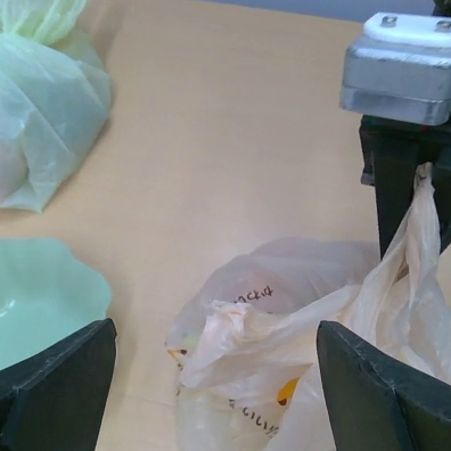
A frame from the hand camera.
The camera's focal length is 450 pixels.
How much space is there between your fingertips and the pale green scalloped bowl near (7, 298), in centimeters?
The pale green scalloped bowl sits 42.4 centimeters from the gripper's fingertips.
